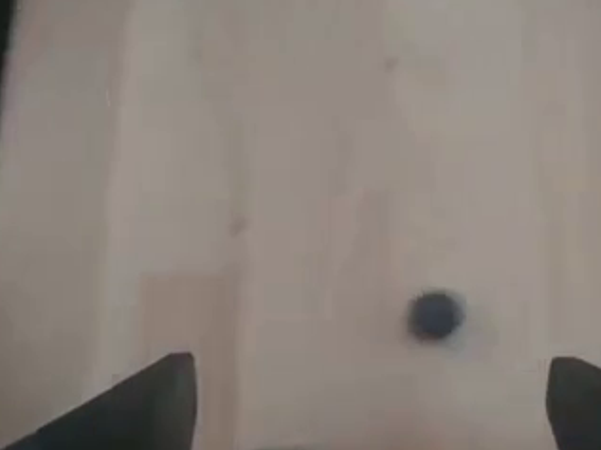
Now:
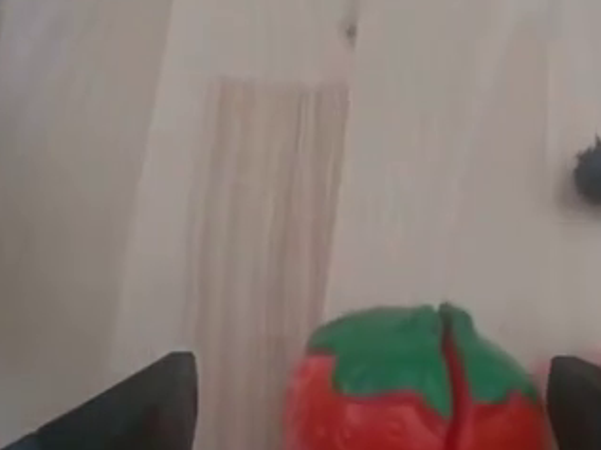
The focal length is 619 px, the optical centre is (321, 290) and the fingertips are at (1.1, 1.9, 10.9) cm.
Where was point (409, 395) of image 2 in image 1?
out of view
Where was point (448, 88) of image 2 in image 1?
[314, 261]
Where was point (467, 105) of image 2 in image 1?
[329, 272]
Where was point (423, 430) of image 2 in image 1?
out of view
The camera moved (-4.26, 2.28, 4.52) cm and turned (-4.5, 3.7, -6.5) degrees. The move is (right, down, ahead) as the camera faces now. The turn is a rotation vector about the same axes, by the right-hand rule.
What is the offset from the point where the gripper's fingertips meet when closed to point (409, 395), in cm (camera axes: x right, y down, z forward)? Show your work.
In image 1: out of view, so can't triangulate
Depth ≈ 9.6 cm
Right of the camera = (x − centre x) × depth / focal length = (409 − 321) × 9.6 / 619 = 1.4 cm
Down from the camera = (y − centre y) × depth / focal length = (395 − 290) × 9.6 / 619 = 1.6 cm
From the fingertips = (right, down, depth) − fingertips = (1.4, 1.6, 9.6) − (1.1, 1.9, 10.9) = (0.3, -0.3, -1.3) cm
Between the fingers? yes
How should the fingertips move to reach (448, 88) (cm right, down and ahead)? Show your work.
In image 1: (314, 261)
Lens distortion: small
Corrected for the turn = (314, 261) rotated by (4.5, -3.7, 6.5) degrees = (280, 209)
Disparity in x = 280 − 448 = -168 px
Pixels from centre = 280 − 321 = -41 px
Depth = (focal length × move right − pixels from centre × move ahead) / disparity = (619 × (-4.26) − (-41) × 4.52) / (-168) = (-2636.94 − (-185.32)) / (-168) = -2451.62 / (-168) = 14.6 cm
Right of the camera = (x − centre x) × depth / focal length = (448 − 321) × 14.6 / 619 = 3.0 cm
Down from the camera = (y − centre y) × depth / focal length = (88 − 290) × 14.6 / 619 = -4.8 cm
From the fingertips = (right, down, depth) − fingertips = (3.0, -4.8, 14.6) − (1.1, 1.9, 10.9) = (1.9, -6.7, 3.7) cm
Between the fingers? no
